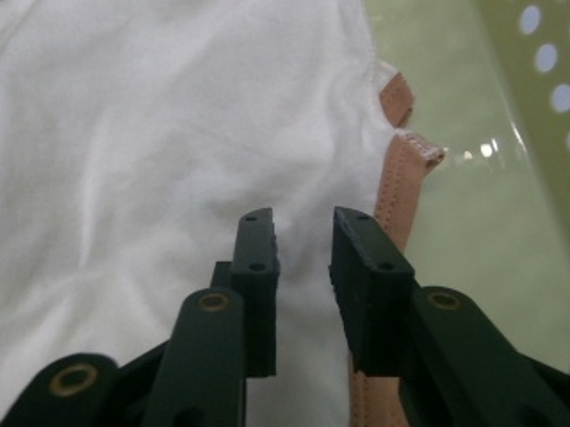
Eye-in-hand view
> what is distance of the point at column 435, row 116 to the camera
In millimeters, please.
The camera is 147 mm from the point at column 435, row 116.
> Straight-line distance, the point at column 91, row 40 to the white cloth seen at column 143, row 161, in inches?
Looks like 2.0 in.
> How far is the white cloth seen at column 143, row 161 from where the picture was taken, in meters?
It's 0.115 m away.
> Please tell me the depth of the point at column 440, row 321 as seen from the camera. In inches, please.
Somewhere near 2.5 in.
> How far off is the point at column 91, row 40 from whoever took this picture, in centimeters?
About 13.0 cm.
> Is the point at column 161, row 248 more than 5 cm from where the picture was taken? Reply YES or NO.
YES
